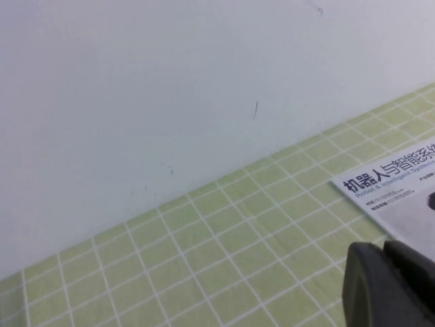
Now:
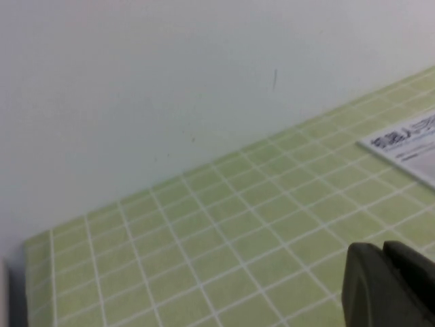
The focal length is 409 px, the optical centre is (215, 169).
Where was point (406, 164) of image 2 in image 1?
[375, 214]
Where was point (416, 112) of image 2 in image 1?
[387, 150]
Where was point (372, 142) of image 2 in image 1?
[344, 184]
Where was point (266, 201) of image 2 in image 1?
[244, 248]
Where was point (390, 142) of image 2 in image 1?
[362, 185]
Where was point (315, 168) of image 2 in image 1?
[291, 211]
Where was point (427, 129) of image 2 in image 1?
[397, 172]
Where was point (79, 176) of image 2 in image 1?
[52, 217]
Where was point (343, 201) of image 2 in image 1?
[318, 253]
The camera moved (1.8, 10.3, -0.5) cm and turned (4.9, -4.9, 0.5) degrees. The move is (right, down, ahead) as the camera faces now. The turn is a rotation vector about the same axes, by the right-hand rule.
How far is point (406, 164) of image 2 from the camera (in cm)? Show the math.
Match in image 1: (375, 214)
Lens distortion: small
Corrected for the turn = (375, 214) rotated by (-4.9, 4.9, -0.5) degrees = (420, 251)
Parallax in y = 251 - 164 = 87 px
Pixels from centre = 251 - 169 = 82 px
Depth = (focal length · move down - pixels from centre · move ahead) / parallax = (409 · 10.3 - 82 · (-0.5)) / 87 = (4212.7 - (-41)) / 87 = 4253.7 / 87 = 48.9 cm
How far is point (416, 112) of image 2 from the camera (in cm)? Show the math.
Match in image 1: (387, 150)
Lens distortion: small
Corrected for the turn = (387, 150) rotated by (-4.9, 4.9, -0.5) degrees = (430, 183)
Parallax in y = 183 - 112 = 71 px
Pixels from centre = 183 - 169 = 14 px
Depth = (focal length · move down - pixels from centre · move ahead) / parallax = (409 · 10.3 - 14 · (-0.5)) / 71 = (4212.7 - (-7)) / 71 = 4219.7 / 71 = 59.4 cm
